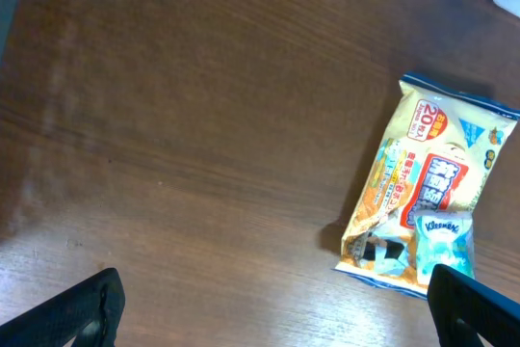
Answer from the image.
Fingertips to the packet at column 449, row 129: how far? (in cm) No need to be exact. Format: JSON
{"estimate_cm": 29}
